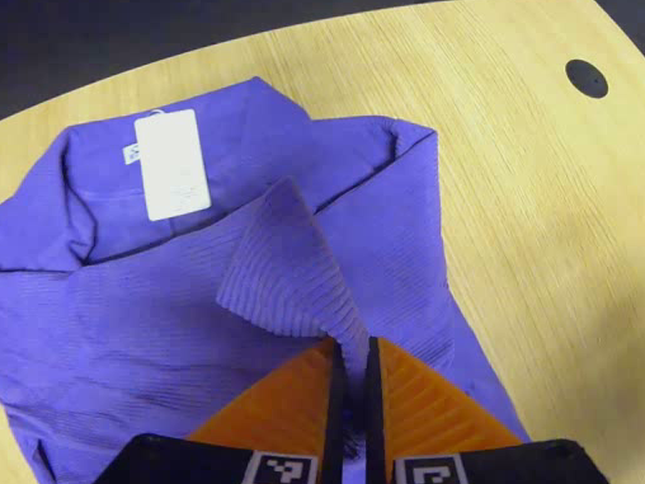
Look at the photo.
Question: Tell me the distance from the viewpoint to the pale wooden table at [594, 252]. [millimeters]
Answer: Approximately 298 mm.

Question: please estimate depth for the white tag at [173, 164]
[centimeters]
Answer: Approximately 30.3 cm.

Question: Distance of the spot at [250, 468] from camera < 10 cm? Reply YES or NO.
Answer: YES.

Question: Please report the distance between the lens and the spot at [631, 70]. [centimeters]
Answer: Approximately 34.7 cm.

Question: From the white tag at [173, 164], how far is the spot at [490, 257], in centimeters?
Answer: Approximately 26.4 cm.

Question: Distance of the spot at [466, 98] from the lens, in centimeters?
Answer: Approximately 33.1 cm.

